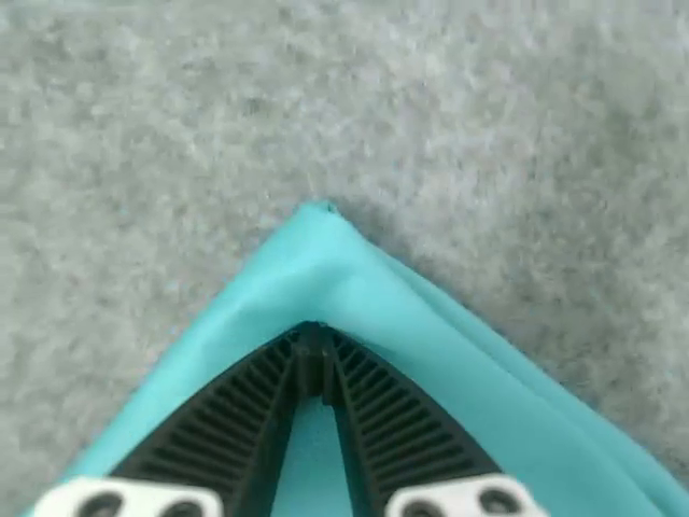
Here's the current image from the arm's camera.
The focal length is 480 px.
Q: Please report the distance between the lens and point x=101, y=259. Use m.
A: 0.120 metres
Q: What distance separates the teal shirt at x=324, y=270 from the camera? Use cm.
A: 11.7 centimetres
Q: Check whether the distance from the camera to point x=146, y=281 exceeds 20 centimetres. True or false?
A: false
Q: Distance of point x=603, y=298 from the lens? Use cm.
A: 13.7 centimetres
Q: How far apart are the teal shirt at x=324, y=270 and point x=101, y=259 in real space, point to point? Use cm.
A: 5.5 centimetres
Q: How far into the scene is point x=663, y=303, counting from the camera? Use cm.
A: 13.9 centimetres
